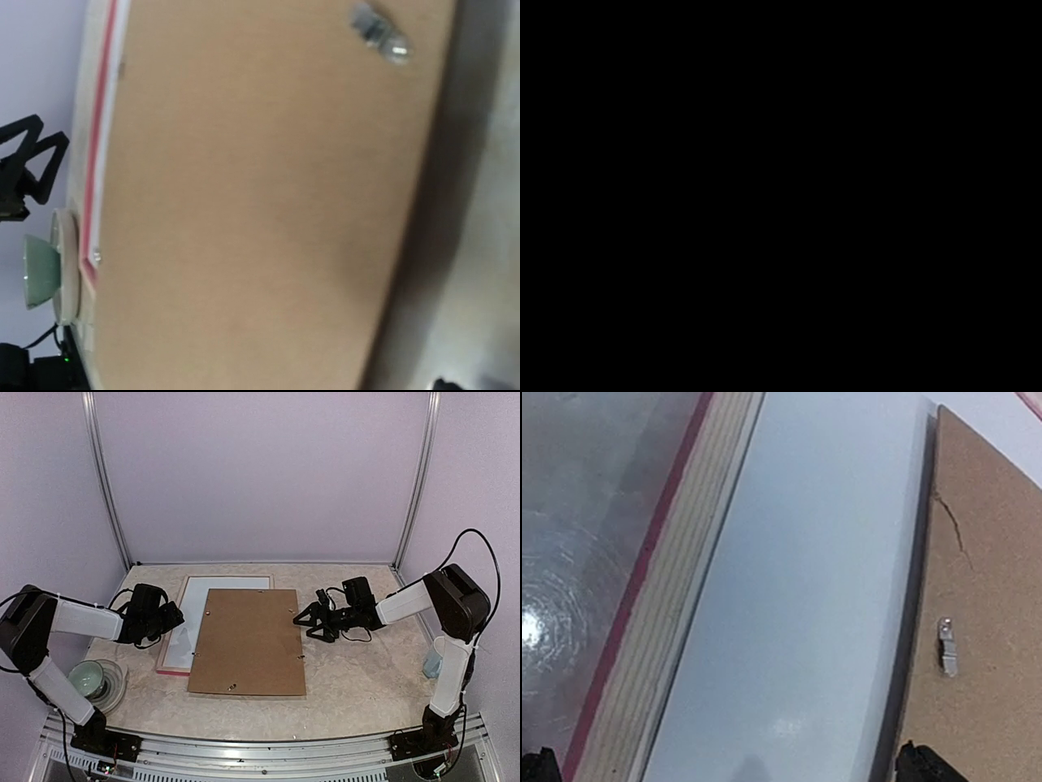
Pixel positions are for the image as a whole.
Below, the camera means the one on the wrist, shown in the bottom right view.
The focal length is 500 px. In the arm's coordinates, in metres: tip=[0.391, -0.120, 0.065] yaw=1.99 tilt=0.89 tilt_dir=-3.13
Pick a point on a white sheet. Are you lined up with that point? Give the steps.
White sheet: pixel (818, 560)
Spot straight below the gripper: (645, 755)
Error right in the picture ≈ 0.068 m
Error up in the picture ≈ 0.069 m
Picture right, in the arm's axes = (cos(yaw), sin(yaw)) = (cos(1.99), sin(1.99)) = (-0.407, 0.913)
Picture up, in the arm's axes = (-sin(yaw), cos(yaw)) = (-0.913, -0.407)
Move = error right × picture right + error up × picture up = 0.068 × (-0.407, 0.913) + 0.069 × (-0.913, -0.407) = (-0.091, 0.034) m
New position = tip + move = (0.391, -0.120) + (-0.091, 0.034) = (0.300, -0.086) m
Length of the move = √((-0.091)² + 0.034²) = 0.097 m
Lined up (within 0.02 m)? 0.097 ≥ 0.02, so no
